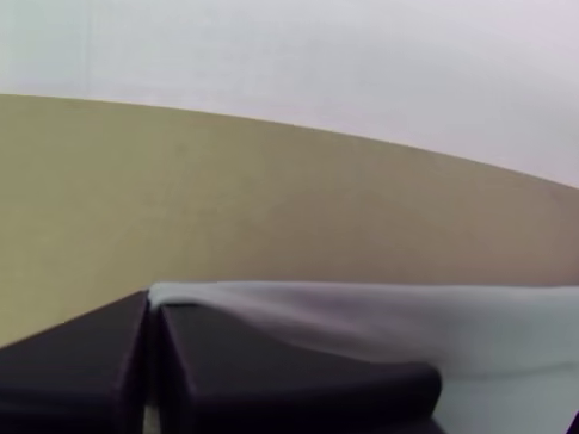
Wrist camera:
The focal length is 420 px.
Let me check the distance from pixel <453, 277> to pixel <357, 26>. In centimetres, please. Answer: 25.3 cm.
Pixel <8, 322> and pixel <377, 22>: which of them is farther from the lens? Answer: Pixel <377, 22>.
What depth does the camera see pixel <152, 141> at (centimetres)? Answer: 33.8 cm.
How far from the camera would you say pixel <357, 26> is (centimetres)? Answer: 38.7 cm.
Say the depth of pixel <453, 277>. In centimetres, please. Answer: 34.0 cm.
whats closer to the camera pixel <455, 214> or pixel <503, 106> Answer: Pixel <455, 214>.
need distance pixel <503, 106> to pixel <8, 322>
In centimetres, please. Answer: 60.3 cm.
